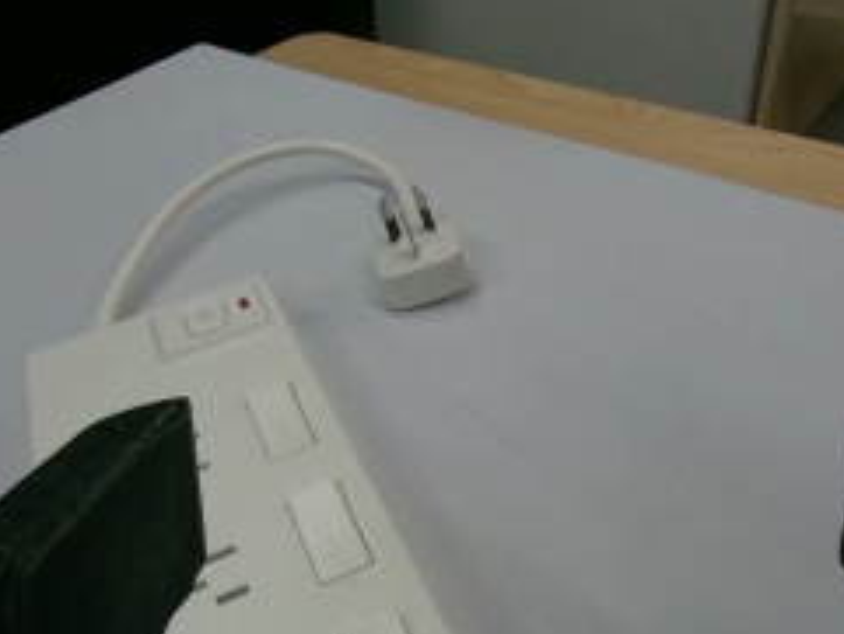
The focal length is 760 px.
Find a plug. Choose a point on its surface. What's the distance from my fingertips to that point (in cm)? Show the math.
Where the fingertips would meet: pixel (514, 425), depth ~ 11.2 cm
Plug: pixel (422, 267), depth ~ 27.7 cm
Ahead = object depth - fingertip depth = 27.7 - 11.2 = 16.5 cm
Right of the fingertips ~ -2.0 cm
Down from the fingertips ~ -4.8 cm
Distance = sqrt(ahead**2 + right**2 + down**2) = sqrt(16.5**2 + (-2.0)**2 + (-4.8)**2) = 17.3 cm
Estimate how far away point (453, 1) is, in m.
1.548
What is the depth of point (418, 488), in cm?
22.8
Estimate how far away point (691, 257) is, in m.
0.298
